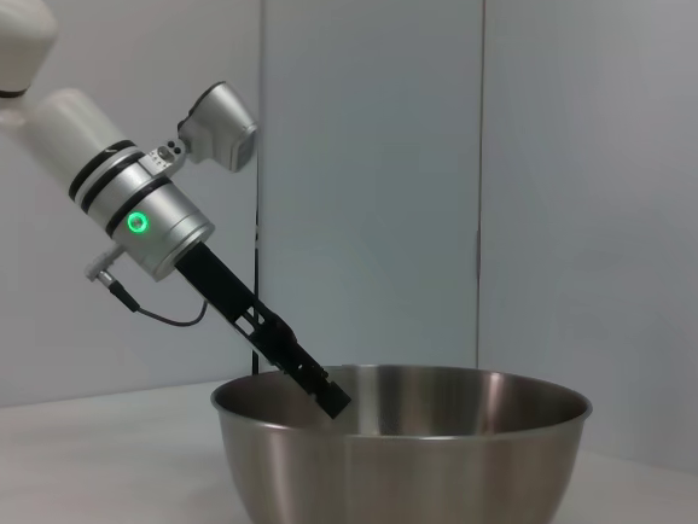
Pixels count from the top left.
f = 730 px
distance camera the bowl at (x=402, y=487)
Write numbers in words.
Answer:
three hundred twenty-nine millimetres
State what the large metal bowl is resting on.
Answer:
A white surface
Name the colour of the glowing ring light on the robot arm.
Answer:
Green
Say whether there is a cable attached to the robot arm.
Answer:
Yes, a thin dark cable is attached to the arm.
